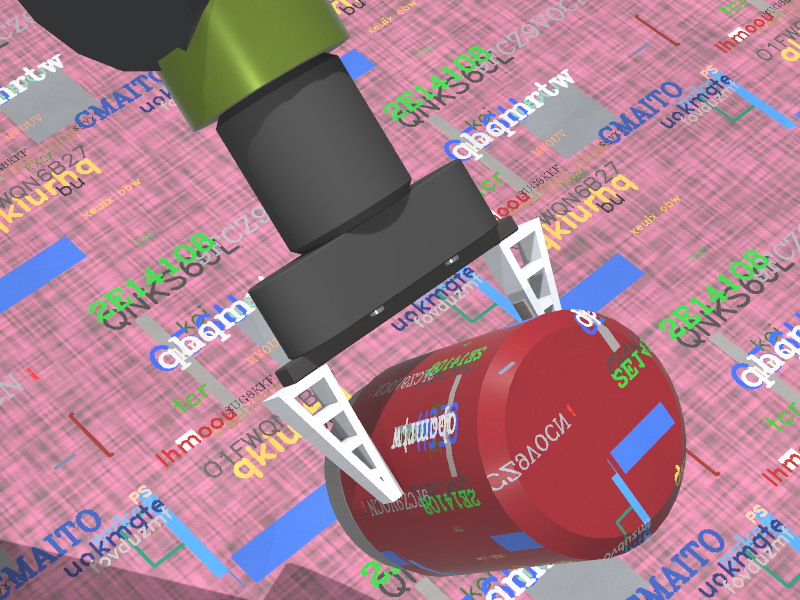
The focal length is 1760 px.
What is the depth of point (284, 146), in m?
0.550
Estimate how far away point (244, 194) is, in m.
1.057
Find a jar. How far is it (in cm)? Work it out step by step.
Pixel: (518, 450)
Endpoints: (491, 332), (518, 568)
Span in pixels = √((518 − 491)² + (568 − 332)²) = 238 px
Physical span ≈ 7.5 cm
Depth = focal length × physical span ÷ span in pixels = 1760 × 7.5 ÷ 238 = 55.5 cm
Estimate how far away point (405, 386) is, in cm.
57.4
